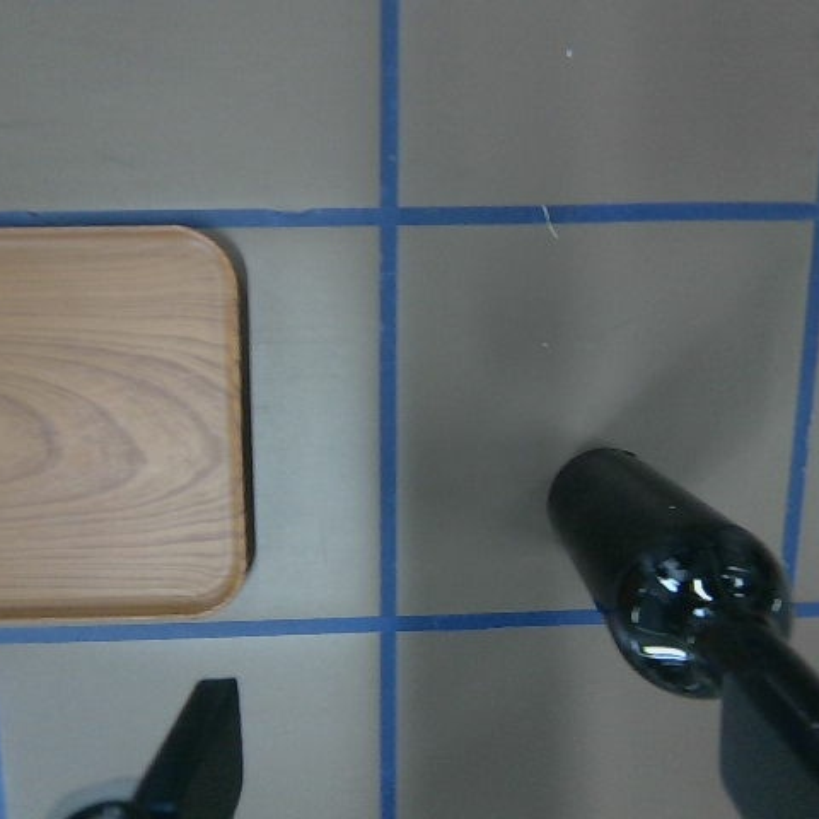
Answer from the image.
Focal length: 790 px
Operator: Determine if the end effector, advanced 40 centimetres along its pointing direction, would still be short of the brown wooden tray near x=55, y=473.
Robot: no
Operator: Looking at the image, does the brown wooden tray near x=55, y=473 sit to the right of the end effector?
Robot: no
